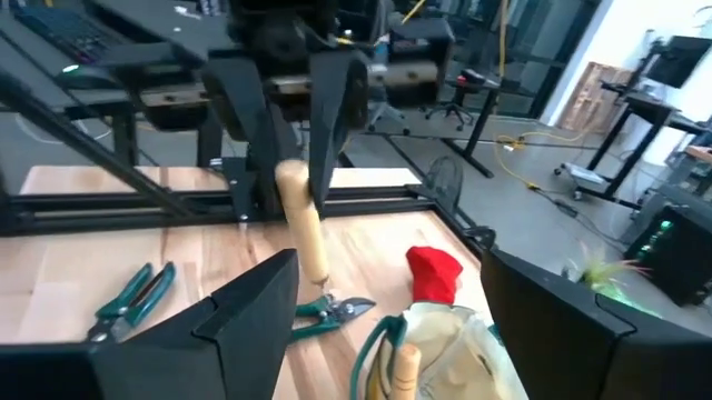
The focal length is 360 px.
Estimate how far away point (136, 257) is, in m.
0.50
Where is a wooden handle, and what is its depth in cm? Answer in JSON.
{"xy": [293, 170], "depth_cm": 17.0}
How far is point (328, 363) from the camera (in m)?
0.45
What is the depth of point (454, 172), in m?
1.98
